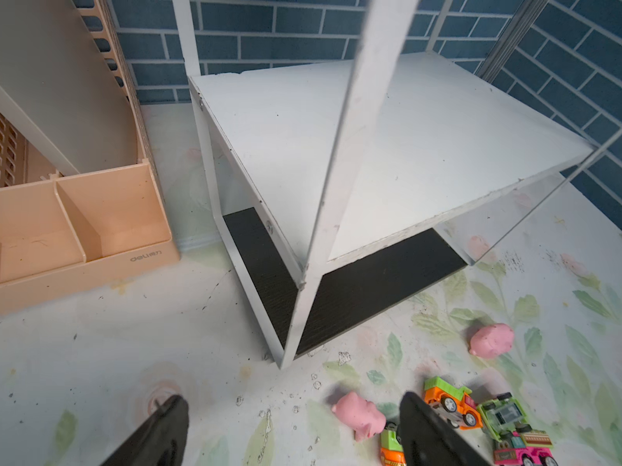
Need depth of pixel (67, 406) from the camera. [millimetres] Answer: 210 millimetres
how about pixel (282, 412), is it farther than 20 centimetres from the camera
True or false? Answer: true
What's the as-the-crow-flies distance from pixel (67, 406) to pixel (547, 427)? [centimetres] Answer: 49.4 centimetres
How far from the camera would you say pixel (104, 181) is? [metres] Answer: 0.245 metres
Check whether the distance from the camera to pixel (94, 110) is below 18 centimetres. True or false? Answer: false
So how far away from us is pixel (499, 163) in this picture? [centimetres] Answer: 22.6 centimetres
